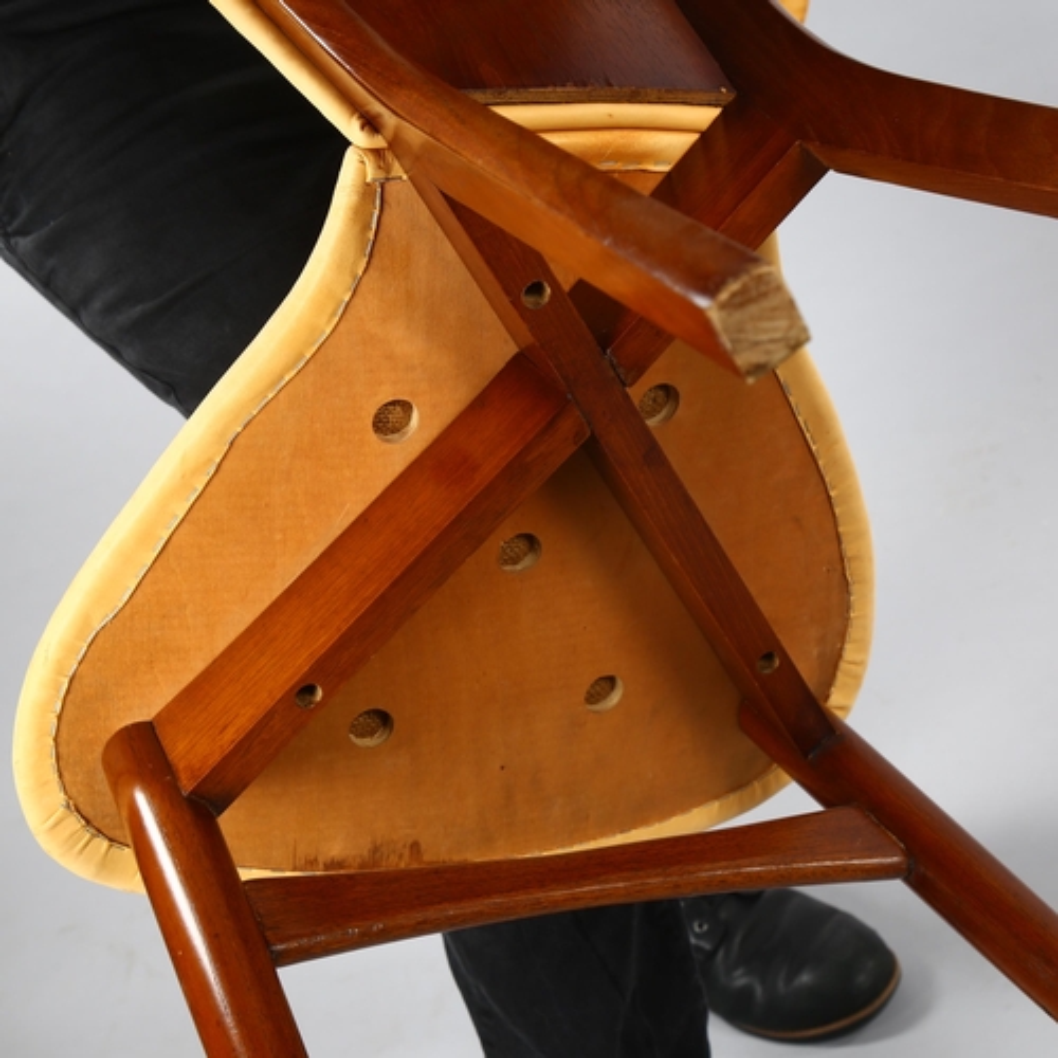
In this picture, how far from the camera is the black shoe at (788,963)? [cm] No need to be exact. The estimated depth of the black shoe at (788,963) from the camera is 174 cm.
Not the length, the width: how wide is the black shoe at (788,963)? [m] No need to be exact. The black shoe at (788,963) has a width of 0.10 m.
